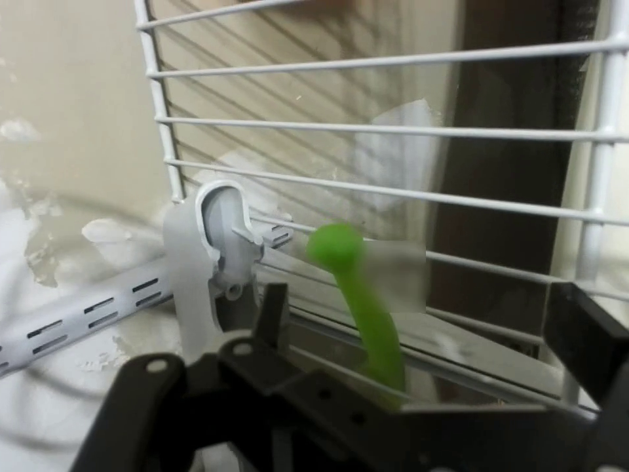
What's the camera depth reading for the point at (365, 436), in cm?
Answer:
about 7.9 cm
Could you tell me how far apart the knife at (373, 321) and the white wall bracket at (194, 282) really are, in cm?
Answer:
about 11.5 cm
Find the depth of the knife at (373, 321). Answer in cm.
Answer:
about 19.1 cm
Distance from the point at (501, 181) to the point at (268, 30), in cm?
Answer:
about 58.7 cm
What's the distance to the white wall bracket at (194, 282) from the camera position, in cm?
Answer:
about 26.4 cm
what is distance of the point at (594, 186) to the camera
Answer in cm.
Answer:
about 14.6 cm
